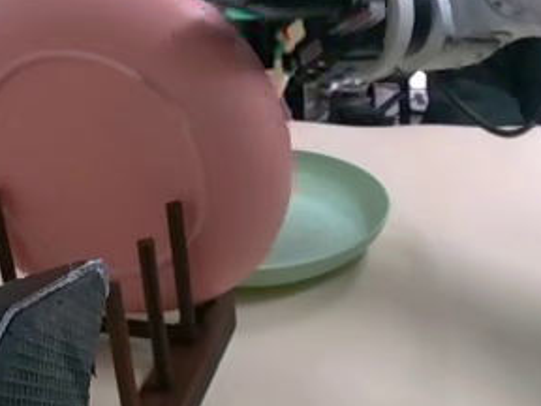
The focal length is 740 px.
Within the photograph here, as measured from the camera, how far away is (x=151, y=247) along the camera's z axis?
0.331 metres

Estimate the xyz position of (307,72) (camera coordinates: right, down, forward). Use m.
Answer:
(0.020, -0.069, 0.400)

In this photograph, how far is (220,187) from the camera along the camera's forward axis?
1.157 ft

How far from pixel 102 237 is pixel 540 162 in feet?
1.266

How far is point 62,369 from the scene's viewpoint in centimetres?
8.6

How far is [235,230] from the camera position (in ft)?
1.195

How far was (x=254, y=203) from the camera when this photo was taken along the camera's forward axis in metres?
0.361

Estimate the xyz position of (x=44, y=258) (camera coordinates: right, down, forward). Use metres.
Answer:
(-0.119, 0.029, 0.395)

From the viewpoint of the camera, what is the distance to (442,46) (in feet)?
1.379

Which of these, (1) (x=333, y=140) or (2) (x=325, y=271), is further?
(1) (x=333, y=140)

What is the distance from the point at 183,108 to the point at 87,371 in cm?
25.1

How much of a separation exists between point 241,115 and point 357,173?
22.4 cm

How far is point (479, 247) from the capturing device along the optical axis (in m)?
0.485

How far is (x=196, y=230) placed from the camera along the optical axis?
0.365 meters

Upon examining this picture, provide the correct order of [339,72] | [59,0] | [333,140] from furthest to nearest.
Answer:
[333,140]
[339,72]
[59,0]

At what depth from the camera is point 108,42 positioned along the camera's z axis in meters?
0.329

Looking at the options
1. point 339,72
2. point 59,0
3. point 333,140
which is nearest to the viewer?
point 59,0

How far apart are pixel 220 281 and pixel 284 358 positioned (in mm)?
52

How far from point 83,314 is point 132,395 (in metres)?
0.233

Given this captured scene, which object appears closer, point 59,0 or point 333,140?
point 59,0

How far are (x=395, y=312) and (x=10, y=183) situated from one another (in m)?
0.217

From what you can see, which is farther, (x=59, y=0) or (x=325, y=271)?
(x=325, y=271)

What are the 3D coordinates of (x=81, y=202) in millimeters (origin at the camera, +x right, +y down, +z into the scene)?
(-93, 0, 371)
